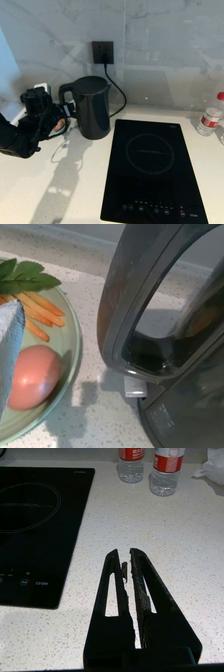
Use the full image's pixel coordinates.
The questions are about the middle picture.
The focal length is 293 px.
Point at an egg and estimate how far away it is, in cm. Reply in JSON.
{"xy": [33, 376], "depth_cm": 24.2}
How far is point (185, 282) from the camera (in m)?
0.333
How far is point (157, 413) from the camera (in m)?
0.232
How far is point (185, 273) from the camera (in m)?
0.327
